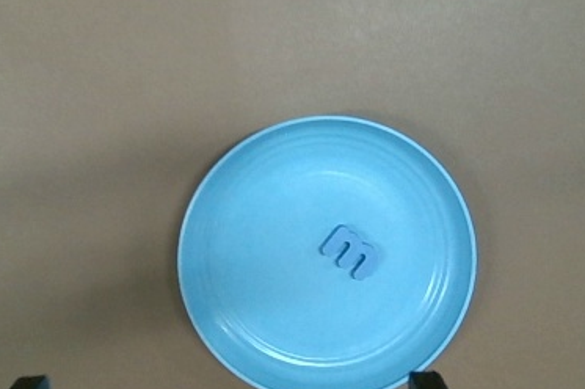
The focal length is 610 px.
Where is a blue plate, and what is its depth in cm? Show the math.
Location: (328, 248)
Edges: (179, 259), (475, 259)
Span in pixels = 475 - 179 = 296 px
Physical span: about 19.7 cm
Distance from the camera = focal length * physical span / span in pixels = 610 * 19.7 / 296 = 40.6 cm
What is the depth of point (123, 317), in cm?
43.6
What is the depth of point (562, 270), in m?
0.424
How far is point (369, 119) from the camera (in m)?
0.415
